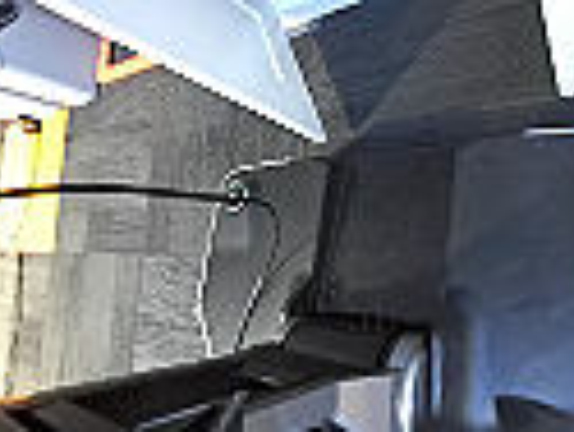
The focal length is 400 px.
### please estimate depth for the spot at pixel (245, 374)
Roughly 0.37 m.

### Estimate depth: the spot at pixel (121, 287).
Roughly 1.31 m.

### Of the two, the spot at pixel (57, 144) and the spot at pixel (264, 301), which is closest to the camera?
The spot at pixel (264, 301).

### Determine whether the spot at pixel (20, 314) is positioned farther from the camera than the spot at pixel (342, 126). Return a boolean.
True

### Where along the depth axis is the spot at pixel (89, 264), counting from the camera?
Roughly 1.44 m.

### I need the actual distance from the spot at pixel (264, 301) to the spot at pixel (20, 314), not the on-screen one.
Roughly 1.54 m.

